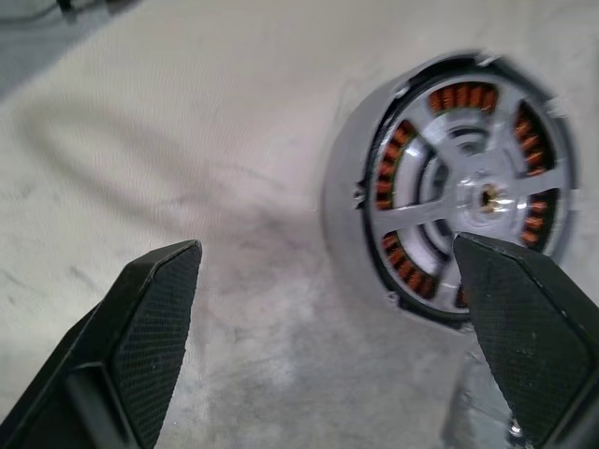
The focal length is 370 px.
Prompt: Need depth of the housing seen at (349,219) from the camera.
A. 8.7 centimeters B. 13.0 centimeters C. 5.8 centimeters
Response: B. 13.0 centimeters

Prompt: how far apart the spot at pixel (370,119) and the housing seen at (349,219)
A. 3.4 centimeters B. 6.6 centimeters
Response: A. 3.4 centimeters

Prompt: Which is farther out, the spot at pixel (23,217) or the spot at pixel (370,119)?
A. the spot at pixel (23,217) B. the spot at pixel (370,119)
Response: B. the spot at pixel (370,119)

